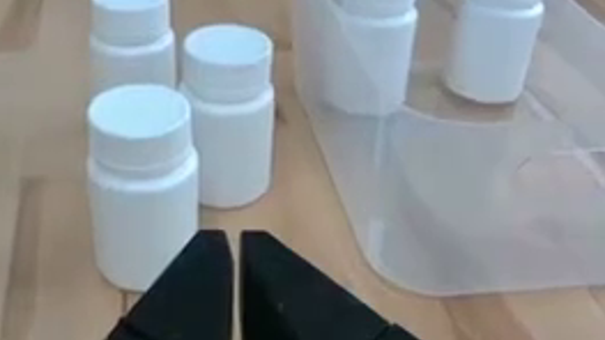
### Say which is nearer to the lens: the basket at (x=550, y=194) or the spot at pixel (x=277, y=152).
The basket at (x=550, y=194), I think.

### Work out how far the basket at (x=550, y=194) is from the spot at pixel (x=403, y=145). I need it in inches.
roughly 2.2 in

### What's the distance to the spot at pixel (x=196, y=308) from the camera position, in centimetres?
The depth is 7.9 cm.

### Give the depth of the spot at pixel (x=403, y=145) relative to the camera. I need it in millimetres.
The depth is 247 mm.

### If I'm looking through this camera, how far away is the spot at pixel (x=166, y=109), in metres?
It's about 0.257 m away.

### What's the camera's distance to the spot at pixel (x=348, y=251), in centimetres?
Roughly 31.2 cm from the viewpoint.

